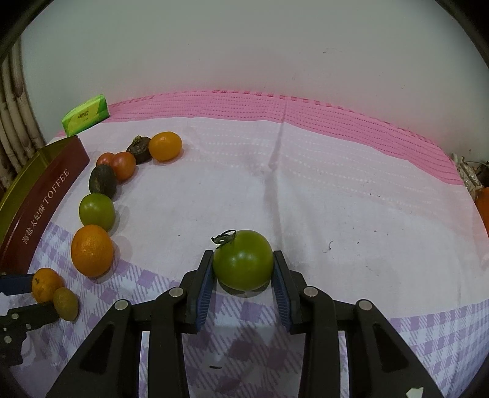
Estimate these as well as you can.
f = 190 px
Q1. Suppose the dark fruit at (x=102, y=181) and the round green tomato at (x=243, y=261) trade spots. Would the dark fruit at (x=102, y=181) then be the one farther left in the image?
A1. no

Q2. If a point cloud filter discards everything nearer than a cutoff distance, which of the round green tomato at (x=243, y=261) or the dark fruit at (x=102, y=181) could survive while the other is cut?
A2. the dark fruit

